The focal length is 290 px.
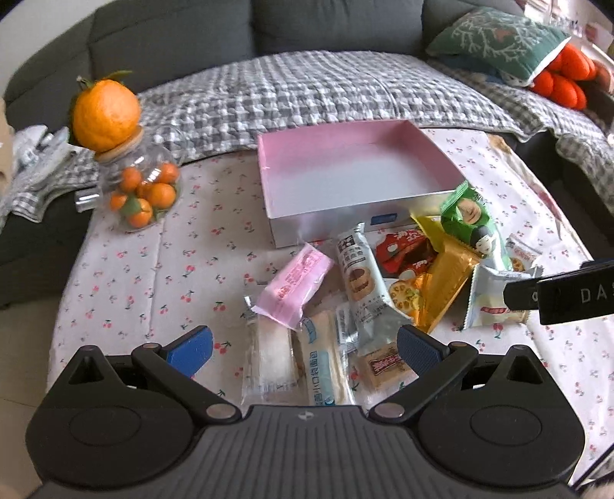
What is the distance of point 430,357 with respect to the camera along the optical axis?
0.323 ft

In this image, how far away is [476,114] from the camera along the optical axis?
443mm

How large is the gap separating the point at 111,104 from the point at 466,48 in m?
0.873

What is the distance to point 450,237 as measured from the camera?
0.241 m

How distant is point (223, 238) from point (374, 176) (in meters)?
0.221

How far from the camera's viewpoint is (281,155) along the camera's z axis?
0.425 metres

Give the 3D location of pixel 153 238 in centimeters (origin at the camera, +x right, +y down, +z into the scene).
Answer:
(-20.6, -3.1, 35.1)

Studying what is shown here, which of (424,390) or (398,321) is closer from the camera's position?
(424,390)

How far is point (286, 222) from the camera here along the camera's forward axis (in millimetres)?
286

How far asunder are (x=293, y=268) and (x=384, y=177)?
214mm

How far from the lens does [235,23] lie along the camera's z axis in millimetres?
638

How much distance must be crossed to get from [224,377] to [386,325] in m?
0.146

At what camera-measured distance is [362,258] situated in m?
0.250

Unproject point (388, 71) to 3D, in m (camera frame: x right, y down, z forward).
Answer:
(0.205, -0.458, 0.560)

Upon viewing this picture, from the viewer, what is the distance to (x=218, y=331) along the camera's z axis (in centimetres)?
26.2

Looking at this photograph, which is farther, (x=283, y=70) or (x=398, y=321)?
(x=283, y=70)

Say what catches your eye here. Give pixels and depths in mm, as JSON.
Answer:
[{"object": "pink packet", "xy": [296, 286], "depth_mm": 242}, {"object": "empty pink-lined box", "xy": [307, 153], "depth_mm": 426}, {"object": "white cake packet", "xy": [491, 297], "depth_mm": 219}, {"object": "cherry-print tablecloth", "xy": [153, 260], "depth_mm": 326}, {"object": "gold packet", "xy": [447, 286], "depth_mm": 225}, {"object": "grey checked blanket", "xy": [307, 84], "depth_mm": 459}]

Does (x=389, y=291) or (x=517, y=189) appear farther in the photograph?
(x=517, y=189)
